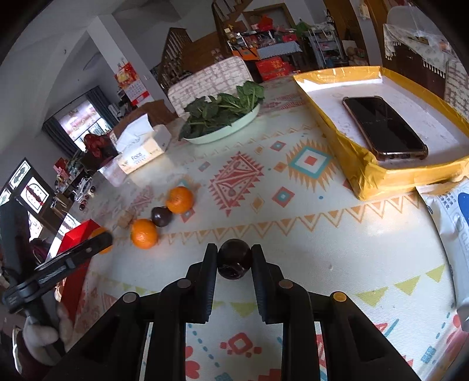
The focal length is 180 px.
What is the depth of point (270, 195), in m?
0.174
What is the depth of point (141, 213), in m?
0.263
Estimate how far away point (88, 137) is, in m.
2.581
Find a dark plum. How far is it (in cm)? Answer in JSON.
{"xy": [234, 261], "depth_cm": 10.3}
